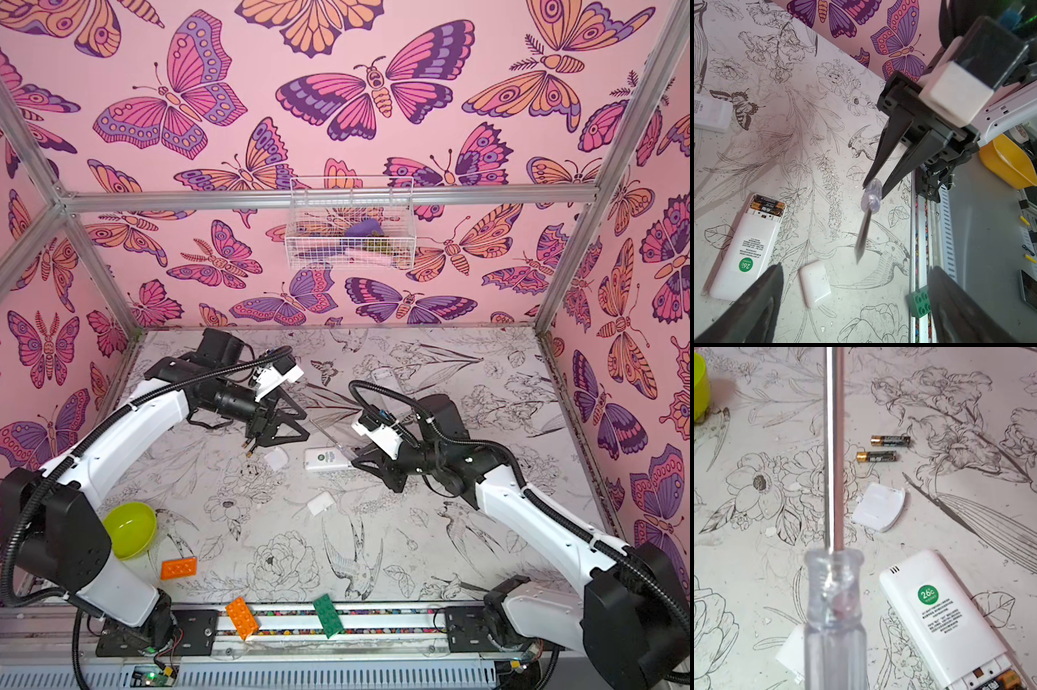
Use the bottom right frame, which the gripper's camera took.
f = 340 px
width of the cover at pixel (879, 506) in scene	1.7 in.
the cover at pixel (879, 506) depth	13.3 in.
